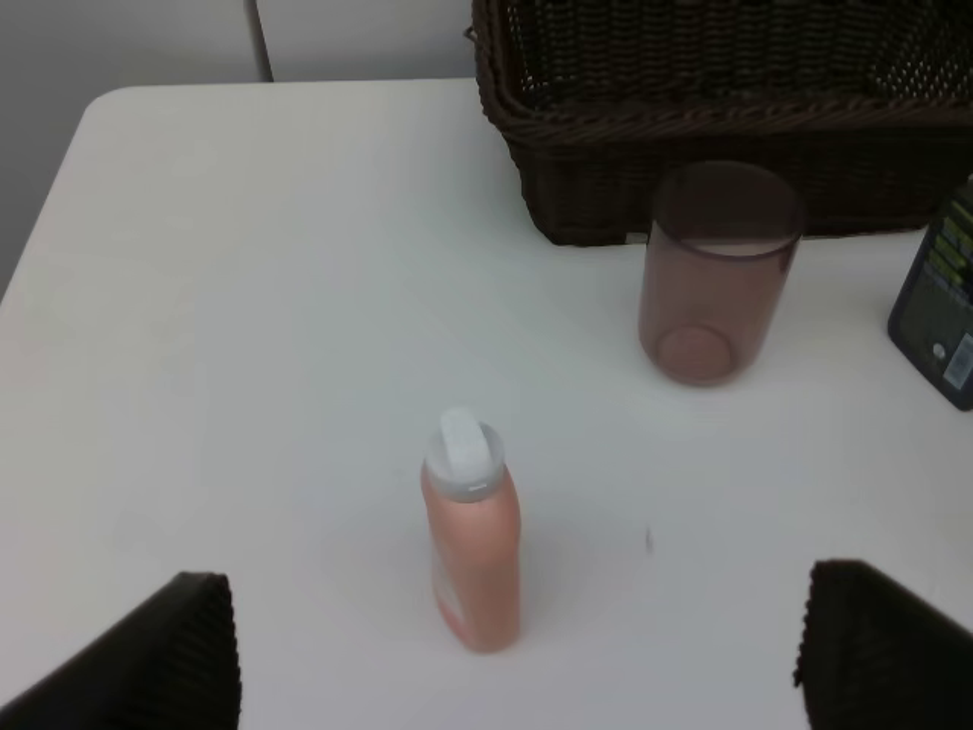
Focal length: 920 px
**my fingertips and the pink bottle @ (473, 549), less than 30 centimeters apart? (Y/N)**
Y

